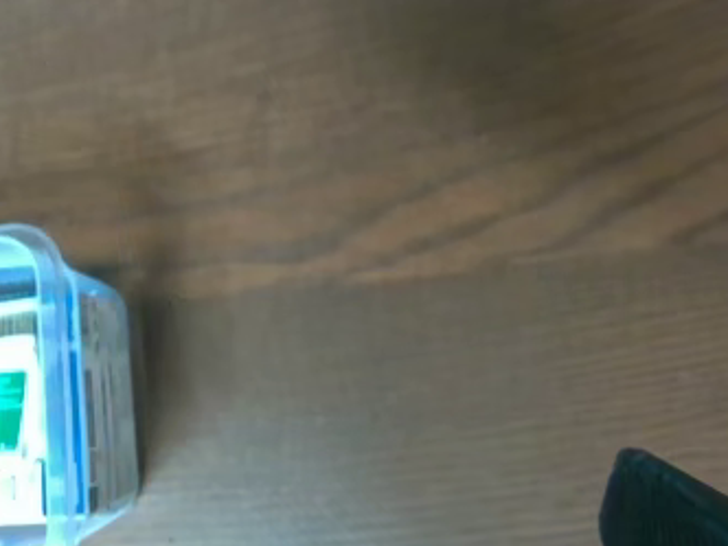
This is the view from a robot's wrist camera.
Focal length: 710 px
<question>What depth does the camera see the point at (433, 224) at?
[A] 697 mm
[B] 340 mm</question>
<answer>[B]</answer>
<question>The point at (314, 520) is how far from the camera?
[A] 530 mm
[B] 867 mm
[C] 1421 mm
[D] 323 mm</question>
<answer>[D]</answer>
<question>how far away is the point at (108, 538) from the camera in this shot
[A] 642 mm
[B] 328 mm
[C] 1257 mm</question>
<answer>[B]</answer>
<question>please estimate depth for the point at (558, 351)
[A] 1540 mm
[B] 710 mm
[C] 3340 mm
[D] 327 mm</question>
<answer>[D]</answer>
